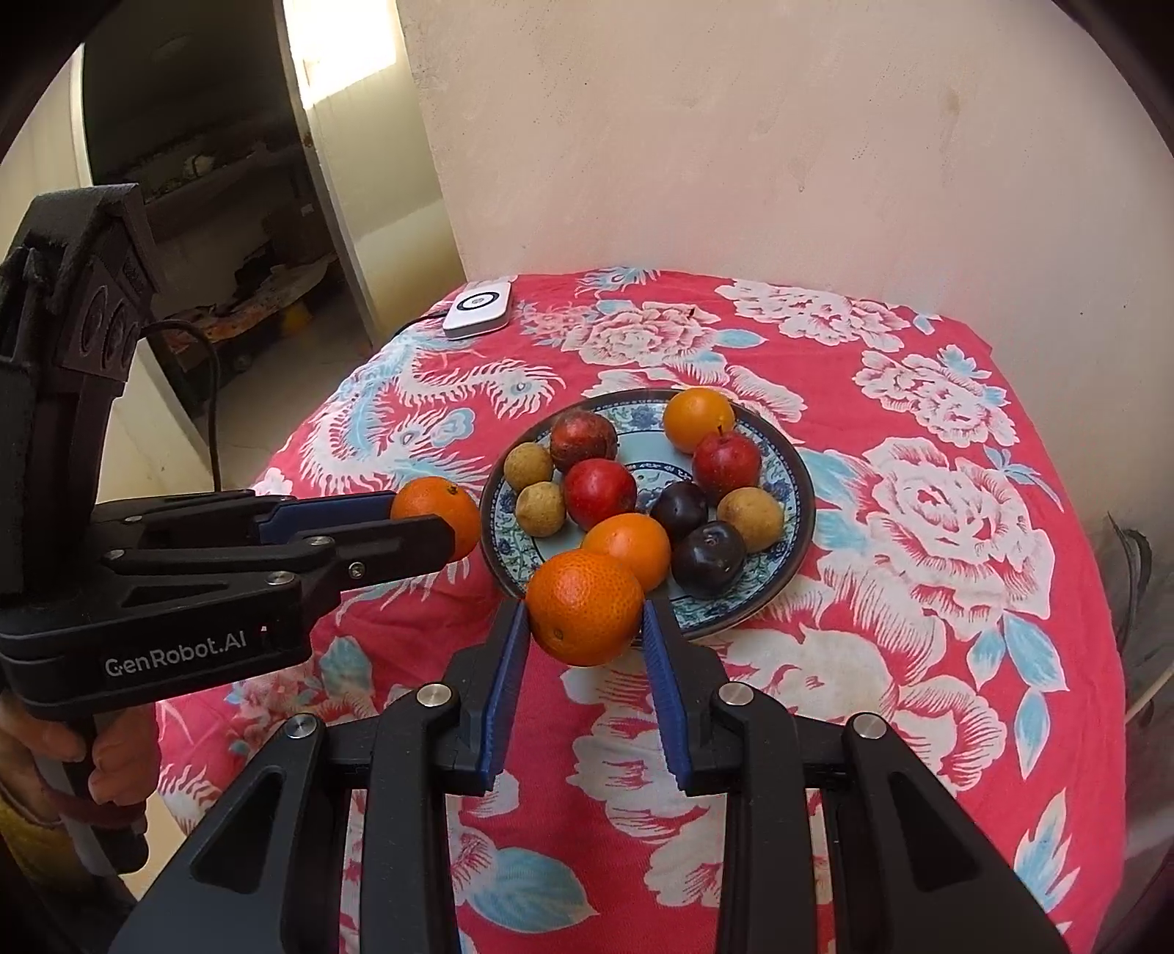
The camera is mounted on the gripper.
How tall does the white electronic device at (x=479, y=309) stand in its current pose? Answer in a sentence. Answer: The white electronic device at (x=479, y=309) stands 0.019 meters high.
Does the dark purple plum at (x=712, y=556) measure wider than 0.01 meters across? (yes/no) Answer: yes
